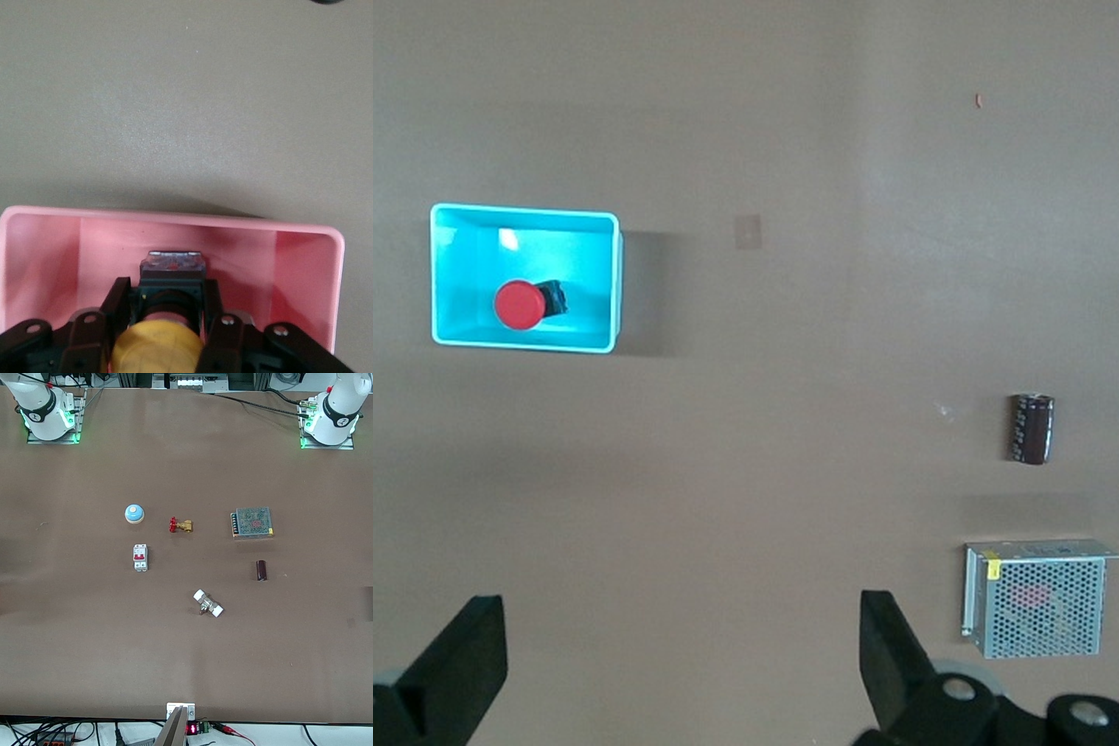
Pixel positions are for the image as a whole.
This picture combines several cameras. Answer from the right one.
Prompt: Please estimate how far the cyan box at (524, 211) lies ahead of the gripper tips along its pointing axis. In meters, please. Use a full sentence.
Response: Looking down the gripper's axis, the fingertips are behind the cyan box at (524, 211) by 0.315 meters.

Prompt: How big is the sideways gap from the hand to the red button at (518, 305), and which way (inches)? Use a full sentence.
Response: In the left-right direction, the red button at (518, 305) is displaced from the claw by 5.9 inches left.

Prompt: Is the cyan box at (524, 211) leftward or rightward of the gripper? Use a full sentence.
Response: To grasp the cyan box at (524, 211), the jaws have to slide left.

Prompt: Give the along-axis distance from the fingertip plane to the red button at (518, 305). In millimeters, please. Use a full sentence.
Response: Moving straight along its axis, the tool tip reaches the level of the red button at (518, 305) after 312 millimeters.

